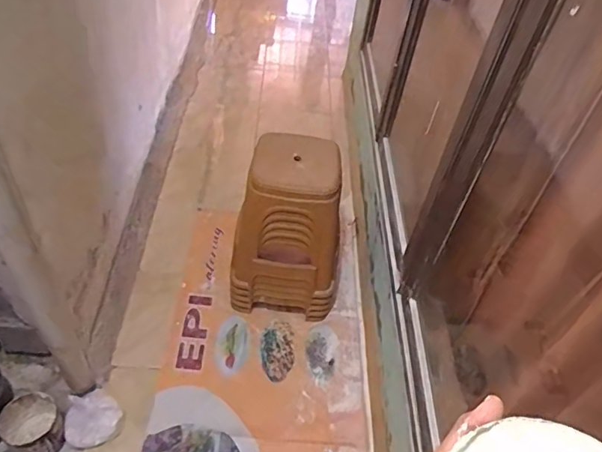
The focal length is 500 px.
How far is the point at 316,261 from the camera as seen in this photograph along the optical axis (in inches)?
63.05

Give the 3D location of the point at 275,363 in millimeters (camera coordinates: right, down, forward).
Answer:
(-85, 464, 1673)

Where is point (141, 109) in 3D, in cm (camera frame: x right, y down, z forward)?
(-71.2, -52.2, 221.6)

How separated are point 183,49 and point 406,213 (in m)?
1.585

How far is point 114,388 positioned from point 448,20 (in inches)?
59.69

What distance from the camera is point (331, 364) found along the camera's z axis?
5.571ft

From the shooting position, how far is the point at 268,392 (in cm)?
161.1

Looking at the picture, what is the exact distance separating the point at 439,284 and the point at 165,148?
1.435 m

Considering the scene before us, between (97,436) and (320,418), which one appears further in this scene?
(320,418)

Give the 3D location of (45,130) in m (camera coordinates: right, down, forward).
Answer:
(-0.551, -0.205, 1.062)

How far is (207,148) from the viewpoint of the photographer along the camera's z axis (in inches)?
95.33

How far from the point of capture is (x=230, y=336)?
171.9 centimetres

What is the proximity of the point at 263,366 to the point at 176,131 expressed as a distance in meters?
1.299

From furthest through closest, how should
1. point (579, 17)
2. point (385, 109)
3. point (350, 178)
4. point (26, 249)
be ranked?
point (350, 178) > point (385, 109) > point (26, 249) > point (579, 17)

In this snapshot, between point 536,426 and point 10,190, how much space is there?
97.8cm

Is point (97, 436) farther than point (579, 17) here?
Yes

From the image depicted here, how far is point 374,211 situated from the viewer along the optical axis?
187.9 cm

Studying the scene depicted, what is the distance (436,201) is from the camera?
120.2 centimetres

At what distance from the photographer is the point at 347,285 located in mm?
1942

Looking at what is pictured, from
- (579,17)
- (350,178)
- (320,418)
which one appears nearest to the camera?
(579,17)

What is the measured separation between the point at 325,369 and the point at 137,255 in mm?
827

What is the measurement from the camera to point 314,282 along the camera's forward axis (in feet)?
5.464

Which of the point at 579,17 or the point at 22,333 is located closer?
the point at 579,17
